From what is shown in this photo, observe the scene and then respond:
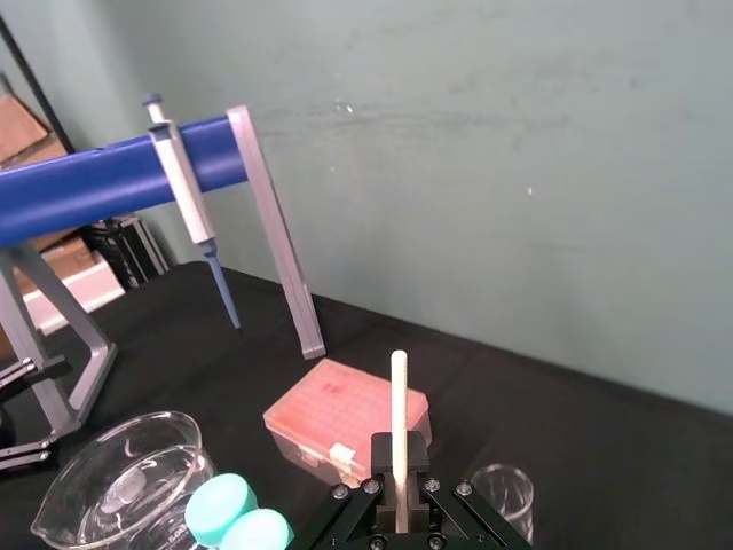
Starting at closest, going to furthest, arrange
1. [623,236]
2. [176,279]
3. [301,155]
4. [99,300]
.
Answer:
[623,236] → [176,279] → [301,155] → [99,300]

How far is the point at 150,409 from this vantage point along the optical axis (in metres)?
0.504

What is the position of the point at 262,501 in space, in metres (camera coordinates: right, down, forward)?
(-0.090, 0.183, 0.374)

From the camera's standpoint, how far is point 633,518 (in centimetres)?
30.1

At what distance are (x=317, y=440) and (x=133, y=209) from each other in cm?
30.4

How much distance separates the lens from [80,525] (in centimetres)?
27.4

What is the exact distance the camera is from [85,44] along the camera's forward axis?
1268 millimetres

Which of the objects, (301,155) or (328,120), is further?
(301,155)

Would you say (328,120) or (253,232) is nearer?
(328,120)

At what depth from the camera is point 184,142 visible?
17.78 inches

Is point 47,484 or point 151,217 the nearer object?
point 47,484

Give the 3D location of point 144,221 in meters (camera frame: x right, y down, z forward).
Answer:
(-0.851, -0.228, 1.689)

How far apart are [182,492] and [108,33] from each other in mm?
1319

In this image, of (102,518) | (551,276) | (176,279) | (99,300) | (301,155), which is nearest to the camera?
(102,518)

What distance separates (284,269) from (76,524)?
287 mm

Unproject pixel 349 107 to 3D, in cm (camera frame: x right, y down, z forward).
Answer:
(-3.7, -30.6, 78.6)

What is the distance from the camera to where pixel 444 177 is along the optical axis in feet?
2.424

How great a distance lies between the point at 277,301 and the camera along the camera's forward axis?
0.660m

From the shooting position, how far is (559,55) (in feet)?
1.779

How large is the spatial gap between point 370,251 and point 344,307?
14.27 inches

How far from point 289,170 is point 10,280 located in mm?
613

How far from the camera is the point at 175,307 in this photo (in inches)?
27.82

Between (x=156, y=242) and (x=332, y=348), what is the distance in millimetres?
1438
